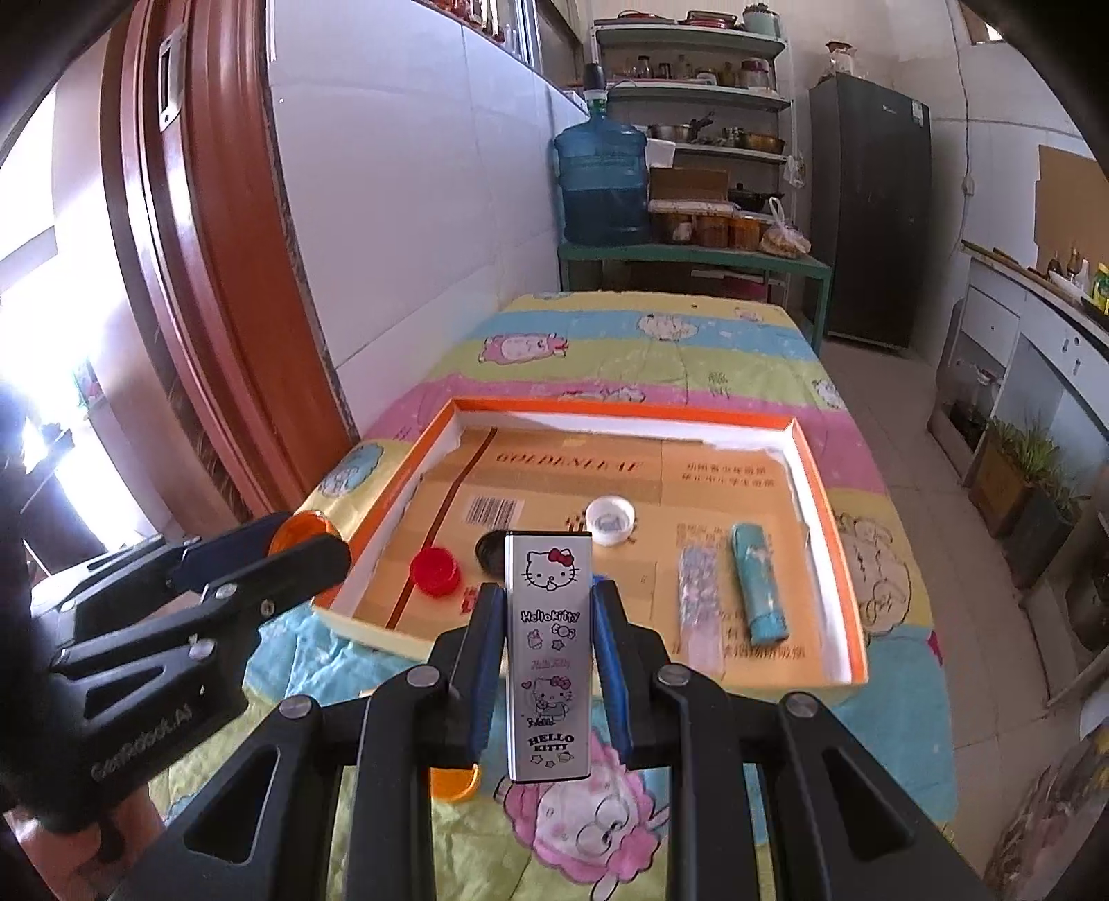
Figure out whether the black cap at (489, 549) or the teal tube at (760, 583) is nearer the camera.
The teal tube

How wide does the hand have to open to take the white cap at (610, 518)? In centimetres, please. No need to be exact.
Roughly 3 centimetres

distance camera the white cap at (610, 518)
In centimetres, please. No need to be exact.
Roughly 27 centimetres

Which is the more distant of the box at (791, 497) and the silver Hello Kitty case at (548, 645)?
The box

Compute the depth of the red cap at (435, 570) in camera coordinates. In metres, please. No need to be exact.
Roughly 0.25 metres

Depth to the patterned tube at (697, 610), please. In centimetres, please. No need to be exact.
Roughly 20 centimetres

